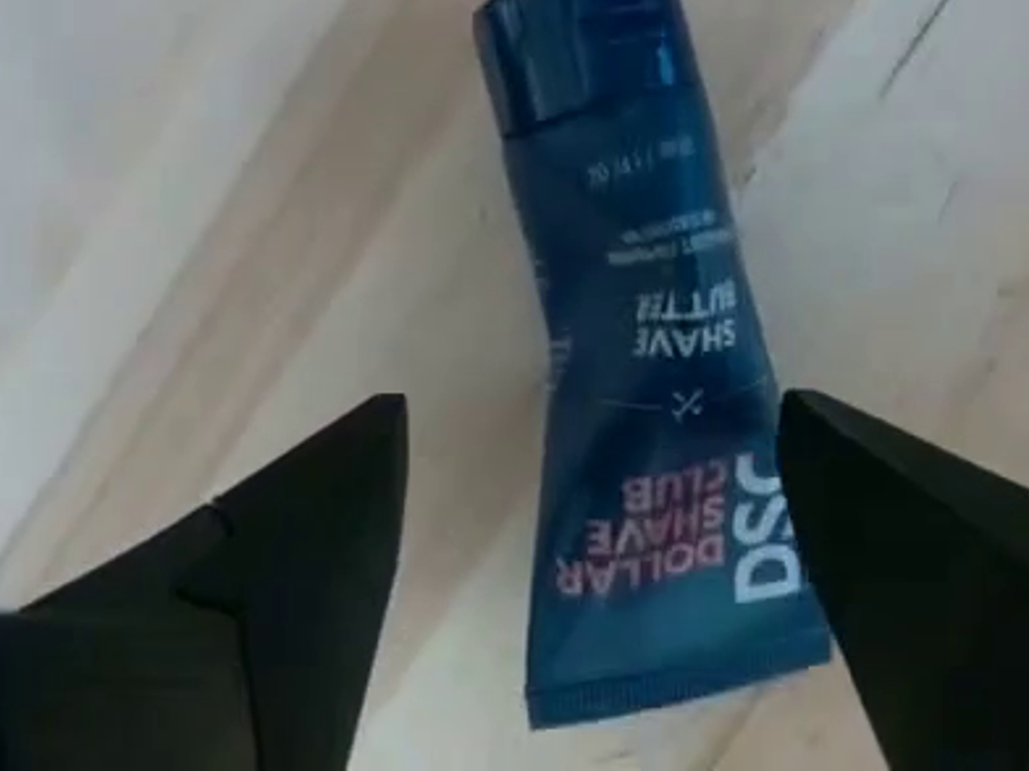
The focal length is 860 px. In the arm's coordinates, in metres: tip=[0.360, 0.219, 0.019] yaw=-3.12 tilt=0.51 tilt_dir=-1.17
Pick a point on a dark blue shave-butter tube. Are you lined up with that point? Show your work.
Dark blue shave-butter tube: at (647, 352)
Spot straight below the gripper: (616, 440)
Error right in the picture ≈ 0.004 m
Error up in the picture ≈ 0.011 m
Picture right, in the arm's axes = (cos(yaw), sin(yaw)) = (cos(-3.12), sin(-3.12)) = (-1.000, -0.022)
Picture up, in the arm's axes = (-sin(yaw), cos(yaw)) = (0.022, -1.000)
Move = error right × picture right + error up × picture up = 0.004 × (-1.000, -0.022) + 0.011 × (0.022, -1.000) = (-0.004, -0.011) m
New position = tip + move = (0.360, 0.219) + (-0.004, -0.011) = (0.356, 0.208) m
Distance to move = √((-0.004)² + (-0.011)²) = 0.012 m
Lined up (within 0.02 m)? 0.012 < 0.02, so yes
